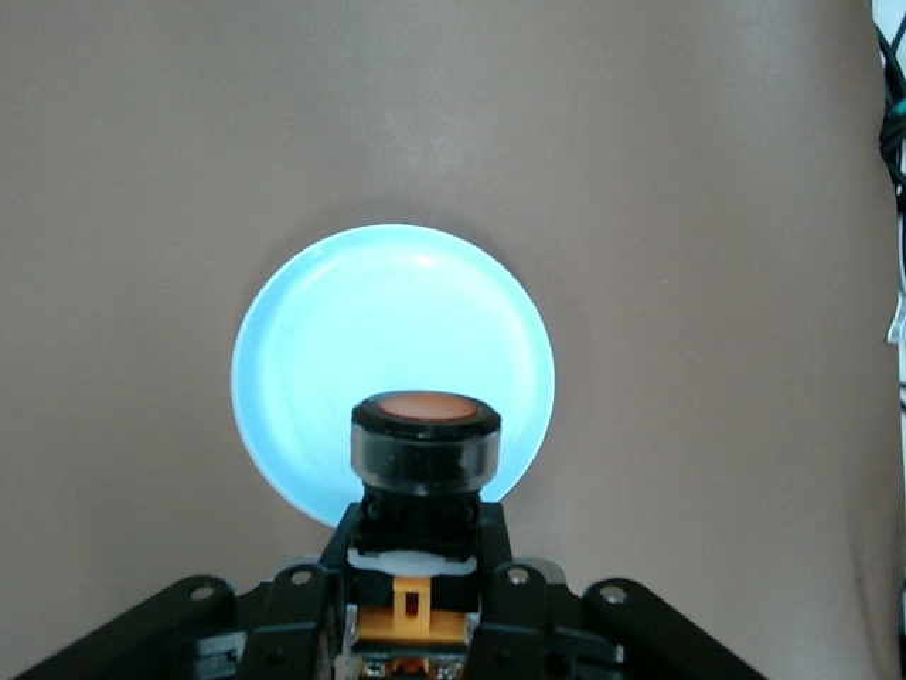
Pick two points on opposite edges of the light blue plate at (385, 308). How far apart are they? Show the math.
Physical size: about 18.6 cm
Opposite edges: (233, 394), (549, 345)
Apparent size = sqrt((549 - 233)^2 + (394 - 345)^2) = 320 px
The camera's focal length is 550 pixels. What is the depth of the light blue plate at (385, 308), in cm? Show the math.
Distance from the camera = focal length * physical size / apparent size = 550 * 18.6 / 320 = 32.0 cm
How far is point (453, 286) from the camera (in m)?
0.325
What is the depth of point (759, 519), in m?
0.365
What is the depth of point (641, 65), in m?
0.317
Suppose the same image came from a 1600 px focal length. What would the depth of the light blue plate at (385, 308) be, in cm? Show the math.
Distance from the camera = focal length * physical size / apparent size = 1600 * 18.6 / 320 = 93.0 cm
